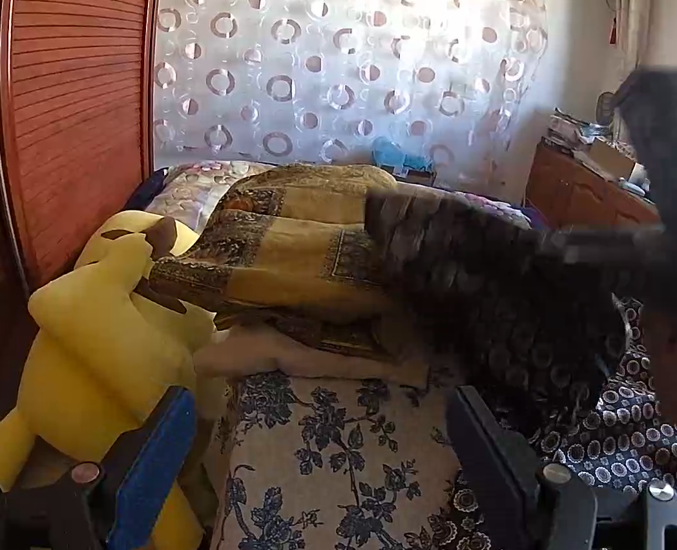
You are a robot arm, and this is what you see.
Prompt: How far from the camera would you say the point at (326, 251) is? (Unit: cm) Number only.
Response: 29.9

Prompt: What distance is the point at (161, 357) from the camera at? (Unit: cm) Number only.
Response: 36.0

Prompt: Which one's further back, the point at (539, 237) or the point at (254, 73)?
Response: point at (254, 73)

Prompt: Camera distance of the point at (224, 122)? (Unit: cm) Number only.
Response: 192.9

